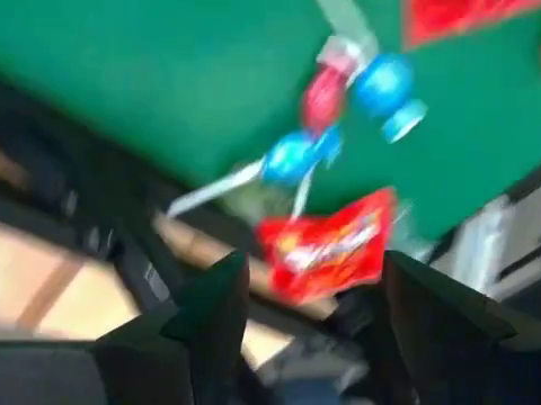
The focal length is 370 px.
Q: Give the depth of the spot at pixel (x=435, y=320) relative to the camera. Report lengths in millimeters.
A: 74 mm.
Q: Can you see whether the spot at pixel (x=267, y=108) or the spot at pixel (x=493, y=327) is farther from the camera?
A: The spot at pixel (x=267, y=108).
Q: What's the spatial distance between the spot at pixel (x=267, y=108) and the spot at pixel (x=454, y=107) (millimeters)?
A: 103 mm.
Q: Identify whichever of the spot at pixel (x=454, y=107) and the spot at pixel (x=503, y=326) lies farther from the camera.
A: The spot at pixel (x=454, y=107).
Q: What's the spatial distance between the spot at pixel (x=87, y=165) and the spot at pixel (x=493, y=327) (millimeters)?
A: 168 mm.
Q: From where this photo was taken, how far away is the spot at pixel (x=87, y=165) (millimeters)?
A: 170 mm.
